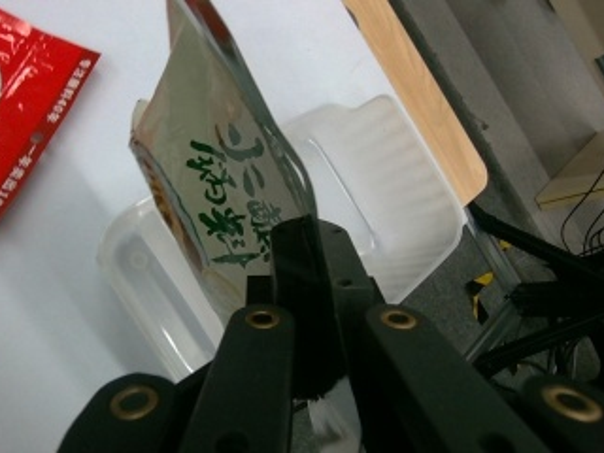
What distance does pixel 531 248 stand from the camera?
1.248 meters

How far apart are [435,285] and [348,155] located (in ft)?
3.254

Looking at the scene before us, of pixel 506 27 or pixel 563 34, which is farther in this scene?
pixel 563 34

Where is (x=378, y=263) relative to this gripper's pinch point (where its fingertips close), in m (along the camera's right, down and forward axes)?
(0.067, 0.026, 0.258)

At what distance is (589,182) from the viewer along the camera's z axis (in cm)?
138.8

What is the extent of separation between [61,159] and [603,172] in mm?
1513

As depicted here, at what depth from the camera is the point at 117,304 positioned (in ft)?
0.905

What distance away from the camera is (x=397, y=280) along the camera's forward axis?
1.013 ft

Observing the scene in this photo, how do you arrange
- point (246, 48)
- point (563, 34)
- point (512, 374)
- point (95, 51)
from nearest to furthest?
point (95, 51)
point (246, 48)
point (512, 374)
point (563, 34)

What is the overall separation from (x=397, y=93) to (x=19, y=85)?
366mm

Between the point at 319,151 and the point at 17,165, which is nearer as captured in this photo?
the point at 17,165

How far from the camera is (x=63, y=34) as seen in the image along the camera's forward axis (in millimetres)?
293

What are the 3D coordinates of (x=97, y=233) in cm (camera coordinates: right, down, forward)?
(-14.5, 0.5, 27.9)

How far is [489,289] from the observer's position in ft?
4.461

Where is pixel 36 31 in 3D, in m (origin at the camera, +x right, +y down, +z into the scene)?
(-0.193, -0.142, 0.281)

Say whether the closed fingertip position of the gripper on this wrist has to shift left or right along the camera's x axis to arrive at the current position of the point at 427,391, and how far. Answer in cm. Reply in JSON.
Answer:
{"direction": "right", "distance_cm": 1.7}

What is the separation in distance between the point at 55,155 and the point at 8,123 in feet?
0.112

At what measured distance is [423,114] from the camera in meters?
0.483

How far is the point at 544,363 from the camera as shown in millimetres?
1425

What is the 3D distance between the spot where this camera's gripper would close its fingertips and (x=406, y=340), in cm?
5.1

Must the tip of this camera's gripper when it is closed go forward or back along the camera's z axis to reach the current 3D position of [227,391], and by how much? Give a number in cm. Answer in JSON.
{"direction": "back", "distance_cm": 5.9}

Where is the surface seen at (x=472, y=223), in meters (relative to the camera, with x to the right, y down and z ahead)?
(0.538, -0.009, 1.343)

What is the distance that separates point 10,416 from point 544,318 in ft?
5.057

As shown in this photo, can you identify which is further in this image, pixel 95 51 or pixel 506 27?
pixel 506 27

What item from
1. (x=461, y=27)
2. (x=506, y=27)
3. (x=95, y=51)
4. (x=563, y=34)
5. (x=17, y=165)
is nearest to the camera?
(x=17, y=165)

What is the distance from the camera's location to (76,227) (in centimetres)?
27.3

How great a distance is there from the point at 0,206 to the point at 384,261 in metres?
0.294
